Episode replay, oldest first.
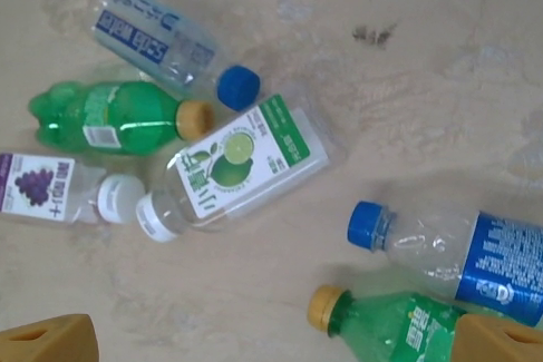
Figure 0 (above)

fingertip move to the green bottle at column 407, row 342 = right by 74 millimeters / down by 118 millimeters / forward by 107 millimeters
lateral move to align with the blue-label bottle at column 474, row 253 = right by 108 millimeters
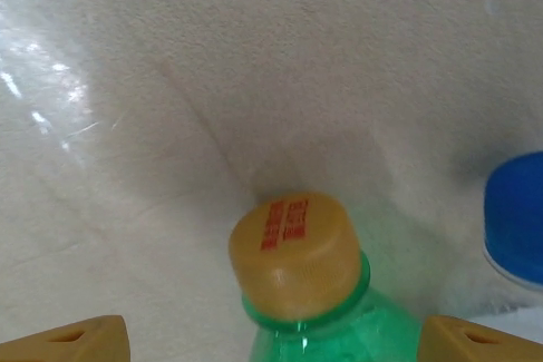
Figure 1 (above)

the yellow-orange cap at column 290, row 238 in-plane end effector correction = right by 4 millimeters / up by 17 millimeters
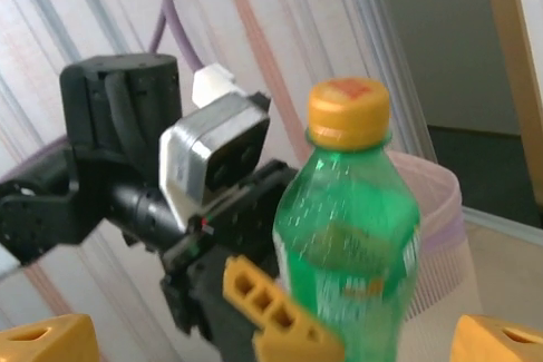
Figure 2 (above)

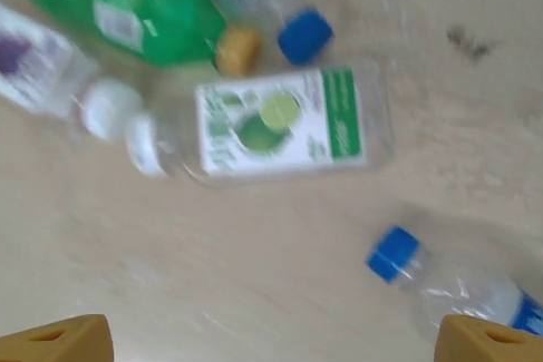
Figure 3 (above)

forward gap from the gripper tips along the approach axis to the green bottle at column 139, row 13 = 204 millimeters
